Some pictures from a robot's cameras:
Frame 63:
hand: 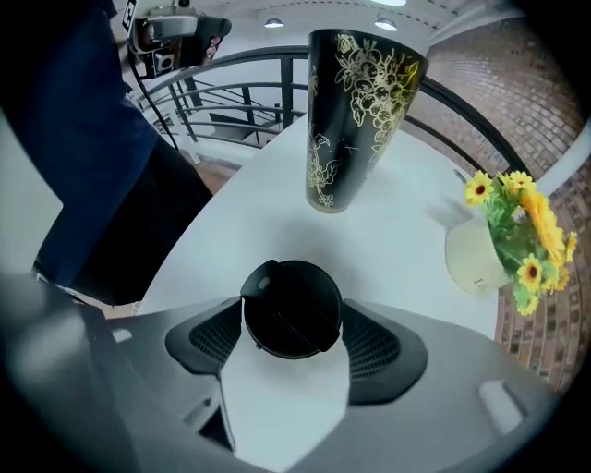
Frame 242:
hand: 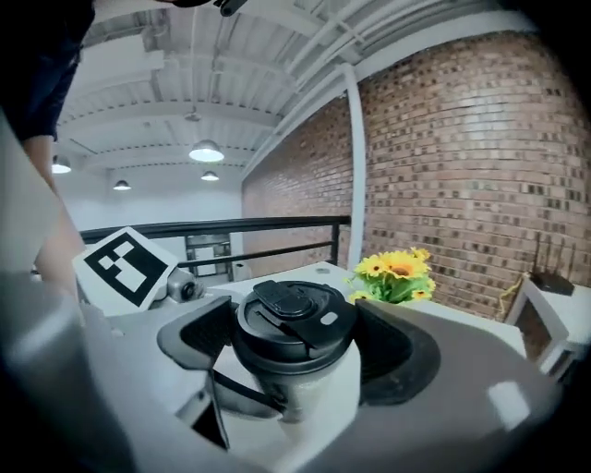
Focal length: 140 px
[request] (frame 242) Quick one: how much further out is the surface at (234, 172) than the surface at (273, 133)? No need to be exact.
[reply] It's 240 cm farther away.
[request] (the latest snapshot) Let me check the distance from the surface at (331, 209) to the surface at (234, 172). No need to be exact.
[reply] Around 443 cm.
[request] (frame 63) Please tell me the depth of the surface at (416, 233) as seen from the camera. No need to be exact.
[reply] The surface at (416, 233) sits about 16 cm away.
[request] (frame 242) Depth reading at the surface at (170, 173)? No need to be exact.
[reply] Roughly 329 cm.
